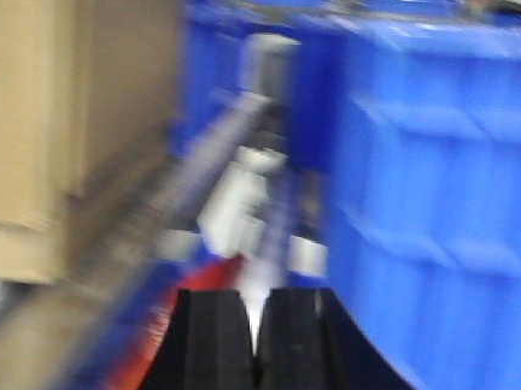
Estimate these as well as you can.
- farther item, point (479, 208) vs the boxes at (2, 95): boxes at (2, 95)
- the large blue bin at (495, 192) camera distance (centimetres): 23
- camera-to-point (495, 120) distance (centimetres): 22
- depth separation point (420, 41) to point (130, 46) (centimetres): 21
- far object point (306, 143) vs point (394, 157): point (306, 143)
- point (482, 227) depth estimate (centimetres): 23
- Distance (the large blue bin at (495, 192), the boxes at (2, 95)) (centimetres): 25
